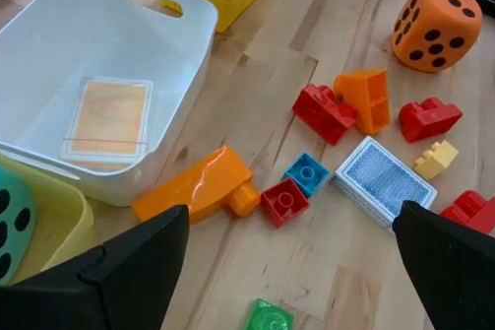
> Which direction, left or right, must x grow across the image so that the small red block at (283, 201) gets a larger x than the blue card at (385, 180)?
left
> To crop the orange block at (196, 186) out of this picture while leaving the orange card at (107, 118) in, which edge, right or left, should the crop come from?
right
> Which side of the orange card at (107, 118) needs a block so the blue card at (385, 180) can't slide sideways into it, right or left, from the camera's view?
right
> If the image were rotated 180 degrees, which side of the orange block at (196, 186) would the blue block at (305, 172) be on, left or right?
left
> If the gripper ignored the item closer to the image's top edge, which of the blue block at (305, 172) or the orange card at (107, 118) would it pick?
the blue block
